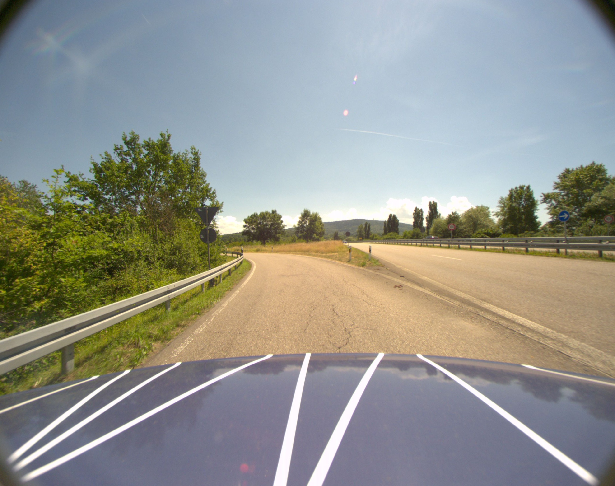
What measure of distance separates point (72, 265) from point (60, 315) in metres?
1.15

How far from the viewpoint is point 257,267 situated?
50.3ft

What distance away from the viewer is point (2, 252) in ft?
15.2

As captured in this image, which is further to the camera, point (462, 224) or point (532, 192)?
point (462, 224)

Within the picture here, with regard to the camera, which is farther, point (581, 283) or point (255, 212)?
point (255, 212)

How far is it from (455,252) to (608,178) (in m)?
32.3

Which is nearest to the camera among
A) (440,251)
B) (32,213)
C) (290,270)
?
(32,213)

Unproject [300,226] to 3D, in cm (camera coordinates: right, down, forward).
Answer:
(-182, -406, 4547)

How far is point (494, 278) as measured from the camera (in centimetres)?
750

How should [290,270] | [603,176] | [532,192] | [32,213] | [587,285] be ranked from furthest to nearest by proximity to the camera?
[532,192], [603,176], [290,270], [587,285], [32,213]

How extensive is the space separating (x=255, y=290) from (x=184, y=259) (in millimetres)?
4952

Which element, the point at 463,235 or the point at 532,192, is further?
the point at 463,235

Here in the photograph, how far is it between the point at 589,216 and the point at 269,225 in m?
53.5

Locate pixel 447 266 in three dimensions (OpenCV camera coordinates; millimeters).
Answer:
(6836, 1025, 10661)

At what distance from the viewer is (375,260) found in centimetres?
1451

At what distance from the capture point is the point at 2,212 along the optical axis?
477 centimetres

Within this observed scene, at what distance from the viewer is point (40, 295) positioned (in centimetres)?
386

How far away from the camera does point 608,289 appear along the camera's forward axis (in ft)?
17.9

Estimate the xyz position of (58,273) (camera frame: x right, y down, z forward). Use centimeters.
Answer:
(-556, 63, 479)

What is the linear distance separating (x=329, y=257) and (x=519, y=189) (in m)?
48.4

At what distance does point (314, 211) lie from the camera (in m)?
46.4

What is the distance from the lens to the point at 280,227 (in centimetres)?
5700

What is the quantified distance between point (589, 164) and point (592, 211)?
993 centimetres
